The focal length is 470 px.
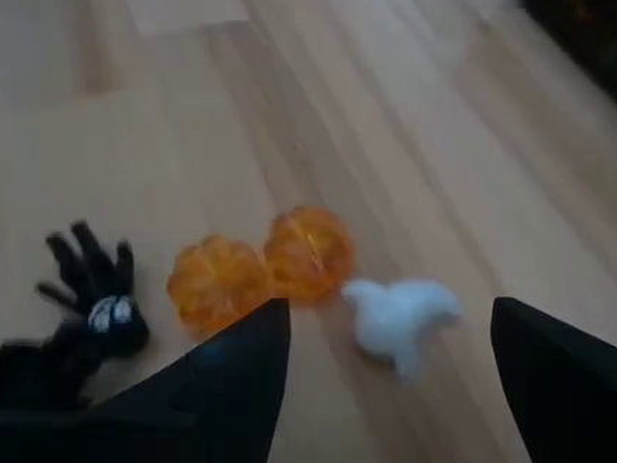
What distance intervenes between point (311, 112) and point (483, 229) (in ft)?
0.23

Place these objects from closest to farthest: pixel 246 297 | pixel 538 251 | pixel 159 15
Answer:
pixel 246 297, pixel 538 251, pixel 159 15

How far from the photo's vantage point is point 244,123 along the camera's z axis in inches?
6.17

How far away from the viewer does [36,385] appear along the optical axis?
0.10m

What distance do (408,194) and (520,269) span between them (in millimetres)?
41

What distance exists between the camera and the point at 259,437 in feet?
0.27

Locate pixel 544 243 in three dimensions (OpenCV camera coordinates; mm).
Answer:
(73, 4, 140)

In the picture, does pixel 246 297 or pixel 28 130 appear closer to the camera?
pixel 246 297

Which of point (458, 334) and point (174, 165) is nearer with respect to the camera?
point (458, 334)

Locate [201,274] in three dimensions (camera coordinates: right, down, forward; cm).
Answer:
(-2.6, 1.0, 11.7)

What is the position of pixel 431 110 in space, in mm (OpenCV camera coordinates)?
(44, -43, 165)

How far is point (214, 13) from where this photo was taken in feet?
0.60

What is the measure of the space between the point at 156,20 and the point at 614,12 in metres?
0.17

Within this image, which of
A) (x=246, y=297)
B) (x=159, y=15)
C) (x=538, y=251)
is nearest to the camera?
(x=246, y=297)

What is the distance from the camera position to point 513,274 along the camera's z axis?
13.4 centimetres

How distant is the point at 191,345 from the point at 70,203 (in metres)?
0.06

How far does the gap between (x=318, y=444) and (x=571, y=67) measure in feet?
0.56

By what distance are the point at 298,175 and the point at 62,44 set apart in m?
0.10

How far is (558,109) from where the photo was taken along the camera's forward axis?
0.557 feet

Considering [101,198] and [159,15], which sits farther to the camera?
[159,15]

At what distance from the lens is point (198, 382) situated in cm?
6.7

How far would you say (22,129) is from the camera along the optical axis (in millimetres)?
149

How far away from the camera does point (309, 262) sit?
12.2 centimetres
